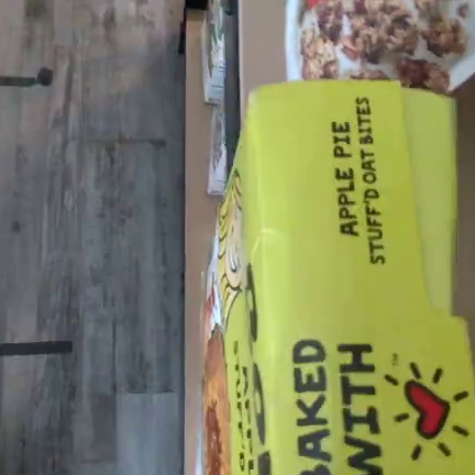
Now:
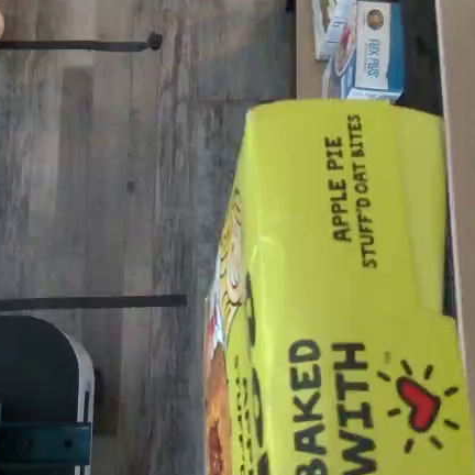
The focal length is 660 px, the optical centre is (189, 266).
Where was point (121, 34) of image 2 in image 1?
[9, 68]
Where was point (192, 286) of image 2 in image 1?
[79, 331]
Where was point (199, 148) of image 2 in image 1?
[89, 188]
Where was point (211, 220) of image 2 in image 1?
[101, 263]
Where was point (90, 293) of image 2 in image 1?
out of view
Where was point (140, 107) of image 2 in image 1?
[27, 144]
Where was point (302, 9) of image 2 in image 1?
[192, 52]
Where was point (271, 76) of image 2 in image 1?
[162, 116]
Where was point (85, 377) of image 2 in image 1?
out of view
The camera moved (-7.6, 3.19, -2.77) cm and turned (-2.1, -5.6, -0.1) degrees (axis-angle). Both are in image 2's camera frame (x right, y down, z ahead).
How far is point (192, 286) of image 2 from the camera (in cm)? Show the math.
Same point in image 1: (79, 331)
Lens distortion: small
Without the rotation = (79, 331) rotated by (2.1, 5.6, 0.1) degrees = (145, 306)
Parallax in x = 145 - 192 = -47 px
Pixels from centre = 145 - 189 = -44 px
Depth = (focal length · move right - pixels from centre · move ahead) / parallax = (660 · (-7.6) - (-44) · (-2.77)) / (-47) = (-5016 - 121.88) / (-47) = -5137.88 / (-47) = 109.3 cm
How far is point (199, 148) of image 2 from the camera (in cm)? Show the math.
Same point in image 1: (89, 188)
Lens distortion: small
Without the rotation = (89, 188) rotated by (2.1, 5.6, 0.1) degrees = (154, 164)
Parallax in x = 154 - 199 = -45 px
Pixels from centre = 154 - 189 = -35 px
Depth = (focal length · move right - pixels from centre · move ahead) / parallax = (660 · (-7.6) - (-35) · (-2.77)) / (-45) = (-5016 - 96.95) / (-45) = -5112.95 / (-45) = 113.6 cm
